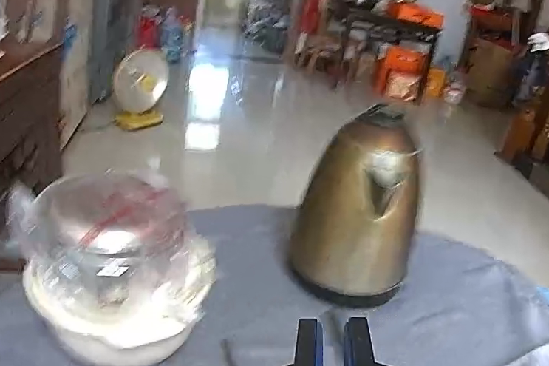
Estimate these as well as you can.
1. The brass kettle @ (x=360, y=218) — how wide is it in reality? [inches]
5.2 inches
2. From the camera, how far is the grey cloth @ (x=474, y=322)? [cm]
56.3 centimeters
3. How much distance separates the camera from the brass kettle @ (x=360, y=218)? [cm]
49.1 centimeters
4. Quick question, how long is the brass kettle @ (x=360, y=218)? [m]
0.239 meters
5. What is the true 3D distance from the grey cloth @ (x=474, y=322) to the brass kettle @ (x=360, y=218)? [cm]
22.1 centimeters
